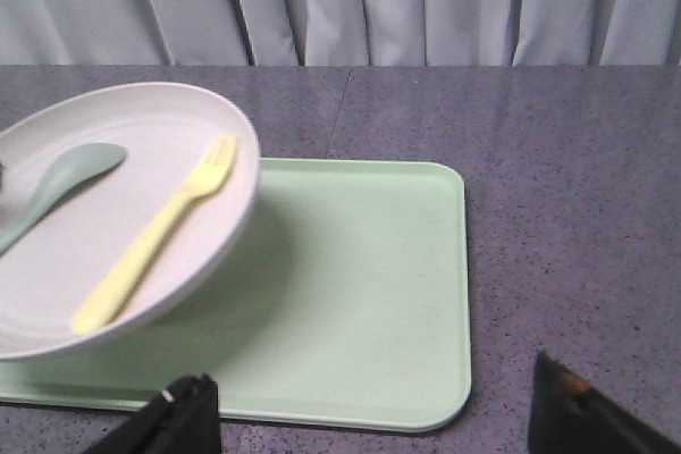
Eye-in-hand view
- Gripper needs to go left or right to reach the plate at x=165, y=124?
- left
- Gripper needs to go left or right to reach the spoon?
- left
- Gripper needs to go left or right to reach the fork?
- left
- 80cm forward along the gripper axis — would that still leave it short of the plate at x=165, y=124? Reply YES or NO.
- NO
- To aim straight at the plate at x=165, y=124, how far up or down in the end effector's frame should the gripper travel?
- up by 1.8cm
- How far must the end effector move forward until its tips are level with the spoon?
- about 30.6cm
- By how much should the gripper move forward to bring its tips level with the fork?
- about 20.1cm
